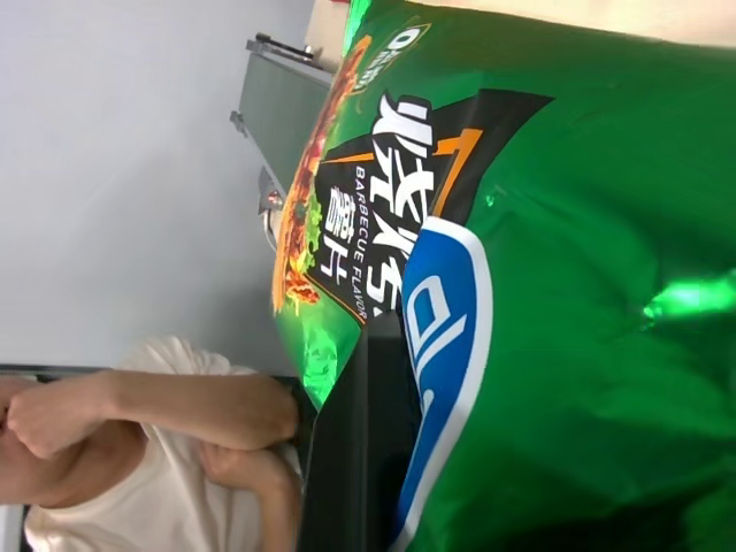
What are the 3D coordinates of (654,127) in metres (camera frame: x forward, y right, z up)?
(0.060, 0.039, 0.021)

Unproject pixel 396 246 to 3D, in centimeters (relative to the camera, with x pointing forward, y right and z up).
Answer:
(9.9, 0.6, 0.7)

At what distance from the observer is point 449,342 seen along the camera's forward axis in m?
0.06

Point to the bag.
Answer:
(551, 263)

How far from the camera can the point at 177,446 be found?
2.105ft

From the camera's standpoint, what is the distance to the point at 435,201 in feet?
0.26

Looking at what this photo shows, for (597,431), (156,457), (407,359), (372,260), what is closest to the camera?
(597,431)

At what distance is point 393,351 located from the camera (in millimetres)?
75

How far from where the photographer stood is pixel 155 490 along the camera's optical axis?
62.0 cm

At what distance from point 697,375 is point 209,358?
2.398 feet

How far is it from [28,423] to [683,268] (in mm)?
674

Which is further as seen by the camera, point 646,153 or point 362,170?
point 362,170

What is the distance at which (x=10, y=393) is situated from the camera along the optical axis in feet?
1.81

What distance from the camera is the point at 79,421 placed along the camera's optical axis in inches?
21.22

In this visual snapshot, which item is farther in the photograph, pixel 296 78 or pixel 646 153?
pixel 296 78

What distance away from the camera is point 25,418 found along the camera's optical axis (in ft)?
1.74

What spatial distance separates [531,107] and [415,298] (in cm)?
3.4
